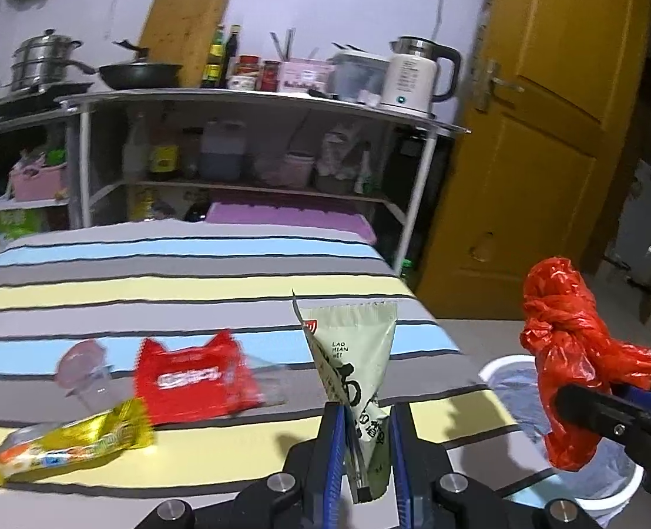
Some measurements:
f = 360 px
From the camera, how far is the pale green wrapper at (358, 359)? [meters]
0.12 meters

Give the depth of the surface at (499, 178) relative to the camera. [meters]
1.14 meters

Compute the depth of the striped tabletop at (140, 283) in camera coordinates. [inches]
14 inches

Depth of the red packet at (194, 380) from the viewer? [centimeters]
26 centimeters

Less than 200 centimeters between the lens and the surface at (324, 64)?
yes

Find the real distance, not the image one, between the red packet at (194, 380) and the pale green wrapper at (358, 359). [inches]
7 inches

